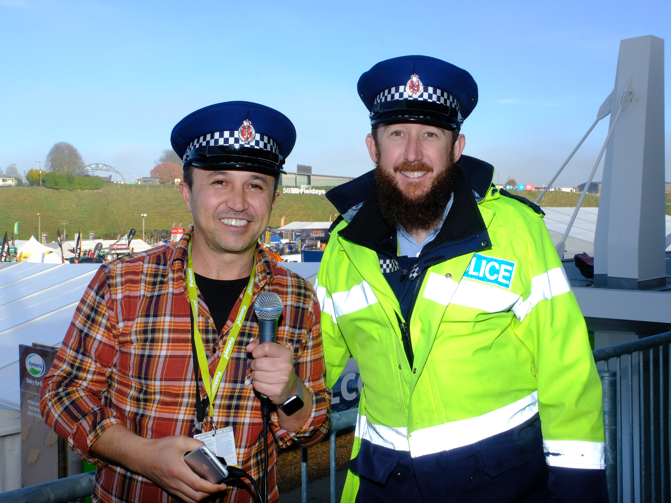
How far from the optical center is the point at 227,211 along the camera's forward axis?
6.08ft

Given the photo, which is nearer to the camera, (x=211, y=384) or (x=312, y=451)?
(x=211, y=384)

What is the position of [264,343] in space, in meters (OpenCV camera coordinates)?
(-0.20, 0.26, 1.48)

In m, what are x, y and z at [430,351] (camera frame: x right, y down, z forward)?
(0.32, 0.34, 1.77)

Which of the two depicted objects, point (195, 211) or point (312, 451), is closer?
point (195, 211)

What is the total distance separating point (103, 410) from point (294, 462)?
9.27 m

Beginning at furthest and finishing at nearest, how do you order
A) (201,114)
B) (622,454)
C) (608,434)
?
1. (622,454)
2. (608,434)
3. (201,114)

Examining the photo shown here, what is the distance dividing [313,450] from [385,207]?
9.32m

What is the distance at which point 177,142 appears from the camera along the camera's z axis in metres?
2.09

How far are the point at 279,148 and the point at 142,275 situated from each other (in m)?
0.75

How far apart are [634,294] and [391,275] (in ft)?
19.4

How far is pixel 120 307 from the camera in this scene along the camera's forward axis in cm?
172

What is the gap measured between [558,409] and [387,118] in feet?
4.06

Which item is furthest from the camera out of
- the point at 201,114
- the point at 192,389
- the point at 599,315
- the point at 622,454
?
the point at 599,315

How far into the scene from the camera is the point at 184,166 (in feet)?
6.54

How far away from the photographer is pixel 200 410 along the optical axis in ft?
5.46

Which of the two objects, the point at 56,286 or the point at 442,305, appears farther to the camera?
the point at 56,286

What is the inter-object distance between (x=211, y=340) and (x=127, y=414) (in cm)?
35

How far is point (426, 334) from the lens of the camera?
1.74m

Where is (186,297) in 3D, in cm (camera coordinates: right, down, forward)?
(-52, 16, 180)

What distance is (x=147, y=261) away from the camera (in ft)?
5.97

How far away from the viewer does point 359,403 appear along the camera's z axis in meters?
2.08

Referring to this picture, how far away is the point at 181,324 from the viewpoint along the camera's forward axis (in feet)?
5.74
